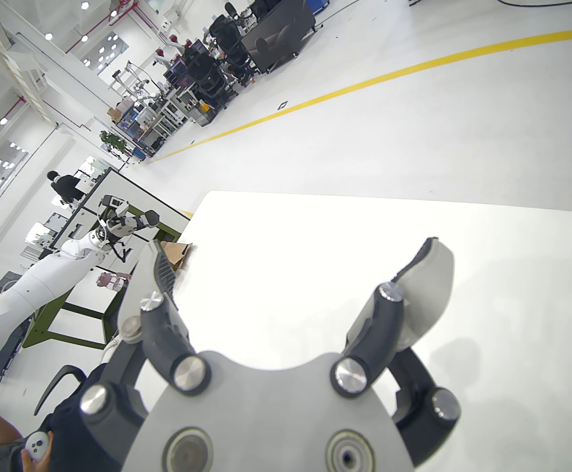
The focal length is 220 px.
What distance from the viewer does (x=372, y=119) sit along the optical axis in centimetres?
140.1

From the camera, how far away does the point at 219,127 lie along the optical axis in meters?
3.447

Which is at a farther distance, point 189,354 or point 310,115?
point 310,115

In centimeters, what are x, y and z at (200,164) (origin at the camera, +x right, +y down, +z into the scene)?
(-114.5, -81.7, 303.8)

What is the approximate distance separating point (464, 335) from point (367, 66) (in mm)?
2245

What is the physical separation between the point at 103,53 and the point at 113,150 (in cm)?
229.6

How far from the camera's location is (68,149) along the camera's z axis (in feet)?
14.995

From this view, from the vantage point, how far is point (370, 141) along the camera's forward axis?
4.288 ft

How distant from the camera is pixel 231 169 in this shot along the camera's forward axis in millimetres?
2373

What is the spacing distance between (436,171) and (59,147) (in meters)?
6.869

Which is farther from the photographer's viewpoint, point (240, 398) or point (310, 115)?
point (310, 115)

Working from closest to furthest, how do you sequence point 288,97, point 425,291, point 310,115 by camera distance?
point 425,291 < point 310,115 < point 288,97

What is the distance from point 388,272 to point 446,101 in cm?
134.8

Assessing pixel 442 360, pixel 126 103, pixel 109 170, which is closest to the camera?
pixel 442 360

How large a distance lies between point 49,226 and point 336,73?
506.0 centimetres

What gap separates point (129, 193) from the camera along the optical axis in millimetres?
1439

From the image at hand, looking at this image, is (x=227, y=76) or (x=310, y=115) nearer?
(x=310, y=115)

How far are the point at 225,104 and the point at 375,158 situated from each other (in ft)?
11.638

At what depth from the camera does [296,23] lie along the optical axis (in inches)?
102.53

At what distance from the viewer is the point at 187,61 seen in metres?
3.106

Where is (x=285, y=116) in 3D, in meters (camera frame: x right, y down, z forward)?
(0.051, -1.108, 2.239)

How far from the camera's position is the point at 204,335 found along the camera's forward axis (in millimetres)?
417

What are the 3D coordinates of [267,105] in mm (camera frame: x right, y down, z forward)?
(-173, -1492, 2719)
